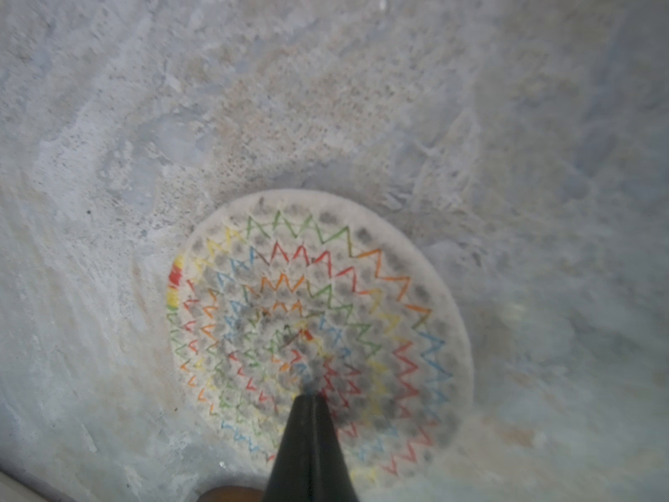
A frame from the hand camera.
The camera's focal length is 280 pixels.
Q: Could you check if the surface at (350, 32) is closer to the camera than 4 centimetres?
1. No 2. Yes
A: 1
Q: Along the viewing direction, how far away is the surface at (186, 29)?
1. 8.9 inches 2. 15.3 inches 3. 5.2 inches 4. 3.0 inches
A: 4
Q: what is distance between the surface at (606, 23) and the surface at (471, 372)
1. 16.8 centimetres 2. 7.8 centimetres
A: 2
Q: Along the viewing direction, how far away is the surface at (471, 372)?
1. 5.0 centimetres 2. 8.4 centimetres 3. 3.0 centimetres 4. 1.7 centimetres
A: 2
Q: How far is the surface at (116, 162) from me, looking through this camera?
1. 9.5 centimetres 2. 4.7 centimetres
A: 1
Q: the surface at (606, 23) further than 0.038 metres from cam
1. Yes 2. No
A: 1
